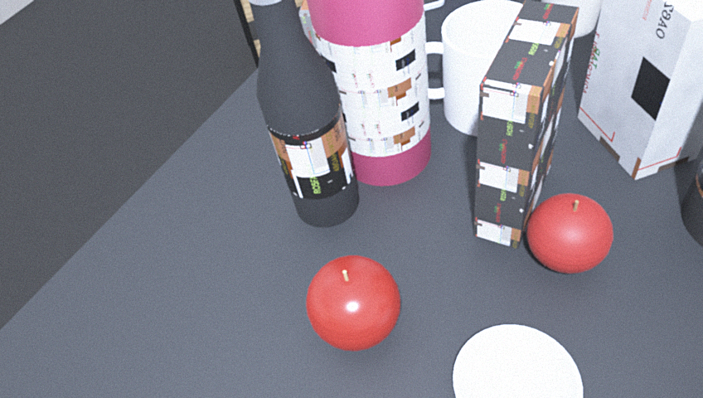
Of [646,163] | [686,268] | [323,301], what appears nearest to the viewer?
[323,301]

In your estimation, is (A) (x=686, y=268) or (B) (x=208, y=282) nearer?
(A) (x=686, y=268)

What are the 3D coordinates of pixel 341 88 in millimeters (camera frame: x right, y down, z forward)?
(-8, -89, 451)

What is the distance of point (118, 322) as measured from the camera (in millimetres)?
473

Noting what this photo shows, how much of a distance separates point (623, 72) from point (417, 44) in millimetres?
173

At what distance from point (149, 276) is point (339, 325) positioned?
207mm

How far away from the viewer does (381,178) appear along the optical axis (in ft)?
1.71

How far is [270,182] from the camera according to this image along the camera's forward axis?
552 mm

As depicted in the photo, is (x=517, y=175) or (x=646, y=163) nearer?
(x=517, y=175)

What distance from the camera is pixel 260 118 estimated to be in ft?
2.02

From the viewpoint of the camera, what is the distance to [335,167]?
45.6cm

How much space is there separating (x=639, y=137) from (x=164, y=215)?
431 millimetres

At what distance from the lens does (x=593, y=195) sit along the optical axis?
48.7cm

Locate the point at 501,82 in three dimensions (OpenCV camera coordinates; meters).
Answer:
(0.094, -0.073, 0.352)

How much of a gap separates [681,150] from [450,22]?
0.23m

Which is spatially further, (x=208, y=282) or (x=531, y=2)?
(x=208, y=282)

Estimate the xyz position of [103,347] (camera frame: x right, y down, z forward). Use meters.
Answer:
(-0.203, 0.122, 0.460)

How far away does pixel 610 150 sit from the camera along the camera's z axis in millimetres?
512

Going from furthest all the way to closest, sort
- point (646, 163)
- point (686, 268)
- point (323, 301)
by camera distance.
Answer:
point (646, 163) > point (686, 268) > point (323, 301)

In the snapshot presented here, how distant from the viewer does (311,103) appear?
40.2 cm

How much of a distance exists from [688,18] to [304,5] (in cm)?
39.1

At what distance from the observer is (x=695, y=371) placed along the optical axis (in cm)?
38.2

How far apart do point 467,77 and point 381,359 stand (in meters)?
0.26
